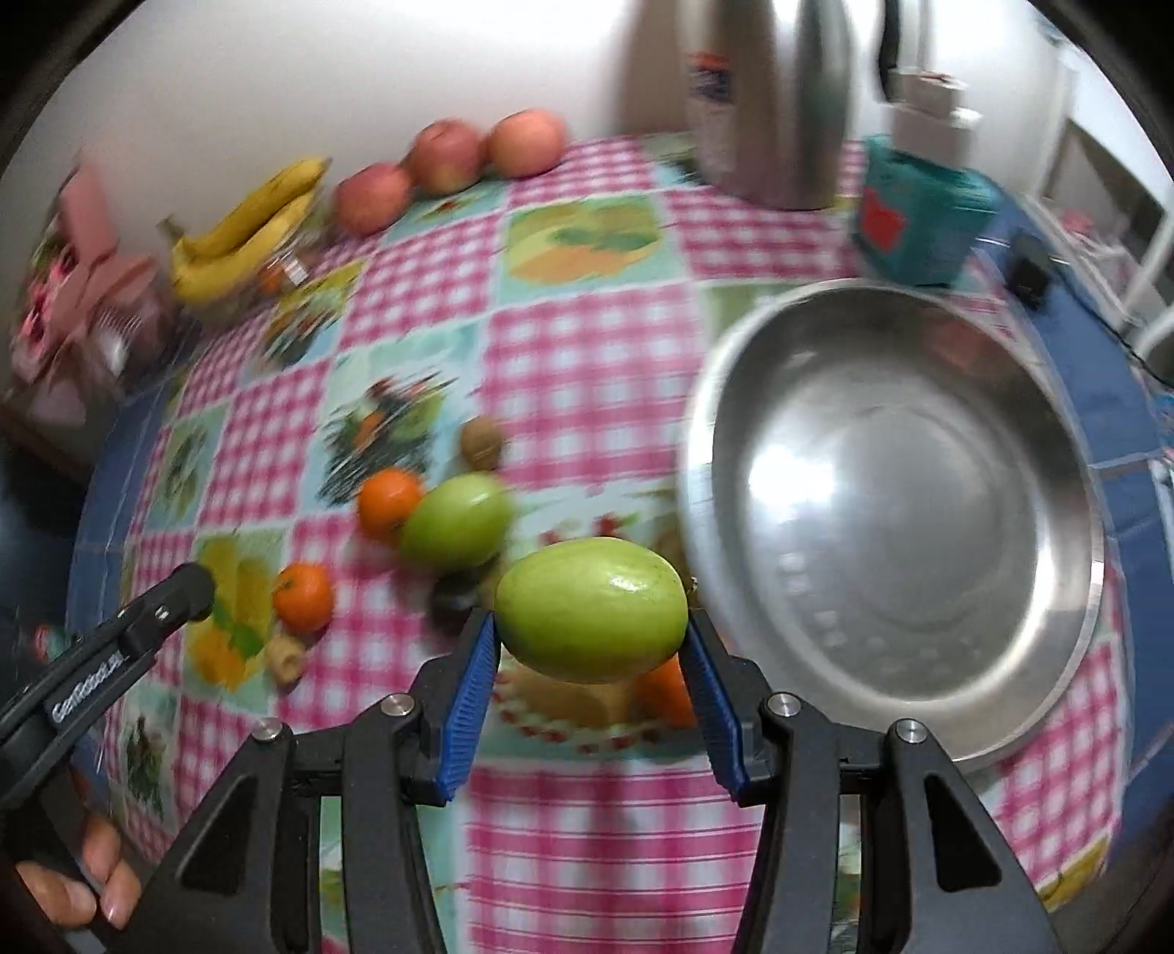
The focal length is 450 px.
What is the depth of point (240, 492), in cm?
25.4
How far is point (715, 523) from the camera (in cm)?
16.1
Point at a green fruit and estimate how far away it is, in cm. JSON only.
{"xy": [591, 607], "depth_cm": 10.4}
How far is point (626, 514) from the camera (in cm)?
19.8
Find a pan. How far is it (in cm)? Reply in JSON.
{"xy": [892, 514], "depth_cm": 17.4}
